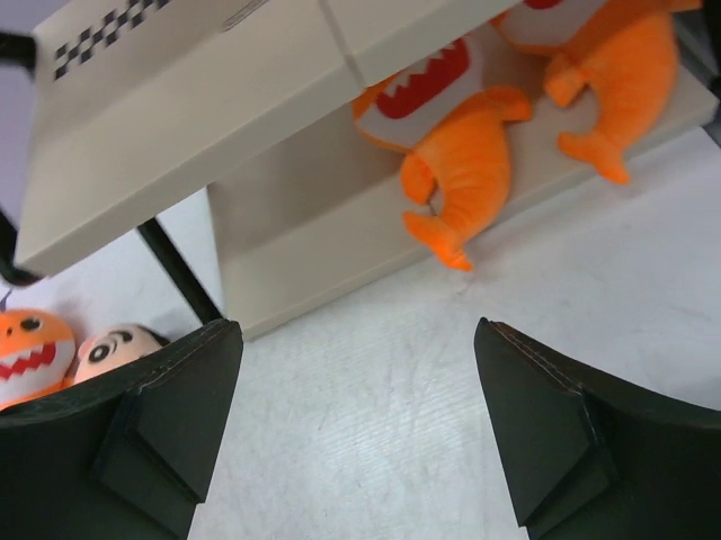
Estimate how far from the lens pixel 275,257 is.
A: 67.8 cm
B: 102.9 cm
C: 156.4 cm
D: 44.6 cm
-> D
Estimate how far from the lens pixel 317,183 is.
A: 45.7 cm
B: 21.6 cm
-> A
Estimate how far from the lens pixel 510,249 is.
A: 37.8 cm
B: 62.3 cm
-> A
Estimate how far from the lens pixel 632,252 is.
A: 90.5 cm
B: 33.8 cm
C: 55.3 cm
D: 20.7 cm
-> B
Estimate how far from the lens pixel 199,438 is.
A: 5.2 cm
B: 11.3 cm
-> B
